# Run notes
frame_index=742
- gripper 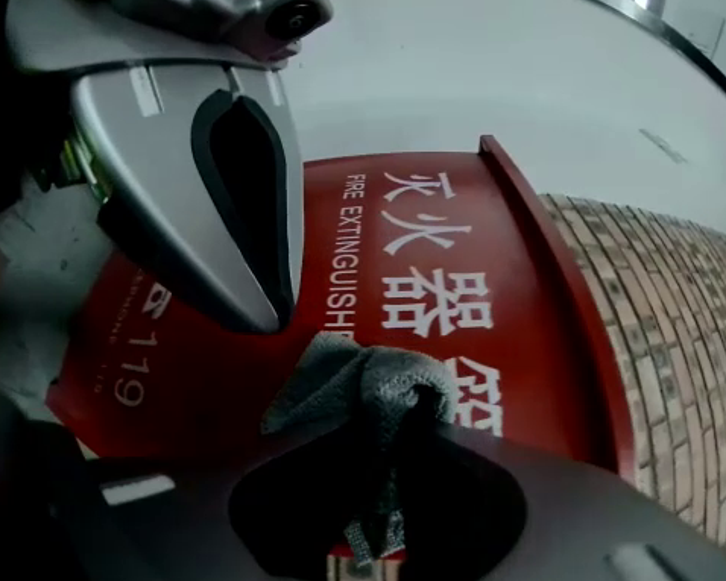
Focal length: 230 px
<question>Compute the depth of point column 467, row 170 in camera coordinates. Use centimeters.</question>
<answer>I'd estimate 20.5 cm.</answer>
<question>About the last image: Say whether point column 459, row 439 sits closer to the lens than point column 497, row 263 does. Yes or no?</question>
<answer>Yes.</answer>
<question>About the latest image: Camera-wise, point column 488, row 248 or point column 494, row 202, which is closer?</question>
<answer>Going with point column 488, row 248.</answer>
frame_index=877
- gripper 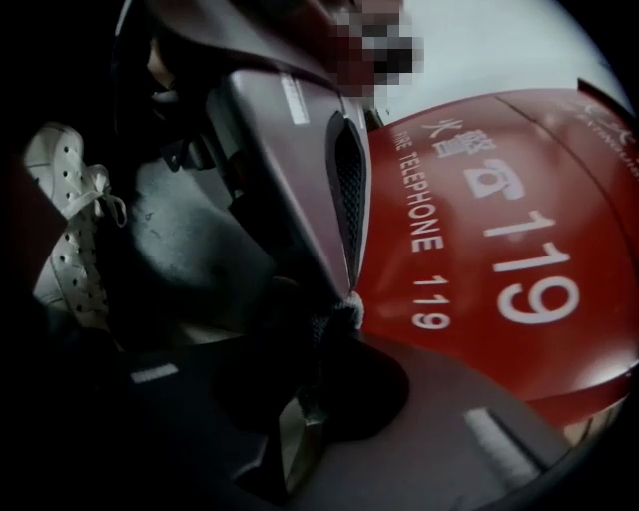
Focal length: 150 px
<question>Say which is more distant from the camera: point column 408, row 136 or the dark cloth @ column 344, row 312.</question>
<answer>Point column 408, row 136 is further.</answer>
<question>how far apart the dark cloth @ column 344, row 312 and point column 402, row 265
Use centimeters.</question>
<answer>Approximately 5.2 cm.</answer>
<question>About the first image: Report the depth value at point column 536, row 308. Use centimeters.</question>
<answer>It's 11.9 cm away.</answer>
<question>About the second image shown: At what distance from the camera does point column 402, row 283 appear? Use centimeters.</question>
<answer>I'd estimate 9.0 cm.</answer>
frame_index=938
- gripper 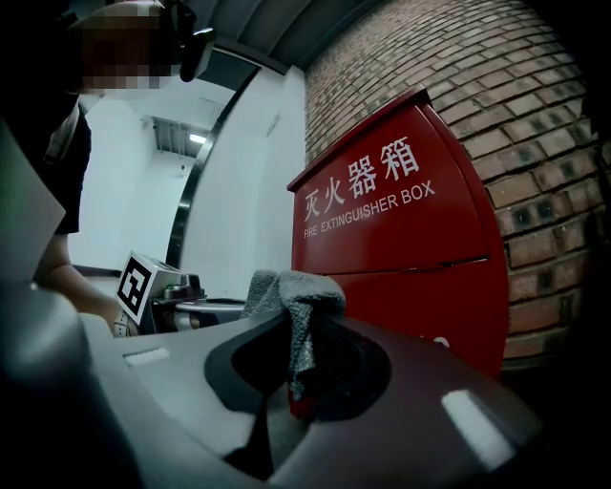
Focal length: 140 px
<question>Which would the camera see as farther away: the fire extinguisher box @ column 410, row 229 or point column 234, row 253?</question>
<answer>Point column 234, row 253.</answer>
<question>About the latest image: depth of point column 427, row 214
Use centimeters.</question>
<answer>I'd say 12.7 cm.</answer>
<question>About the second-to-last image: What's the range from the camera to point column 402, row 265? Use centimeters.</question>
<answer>9.5 cm from the camera.</answer>
